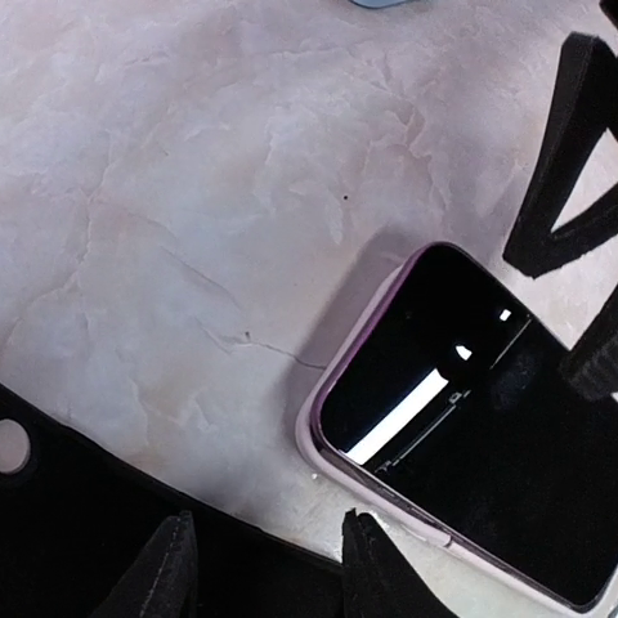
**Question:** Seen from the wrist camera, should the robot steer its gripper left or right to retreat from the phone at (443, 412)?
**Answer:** left

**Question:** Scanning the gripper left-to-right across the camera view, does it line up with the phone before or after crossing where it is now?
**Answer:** after

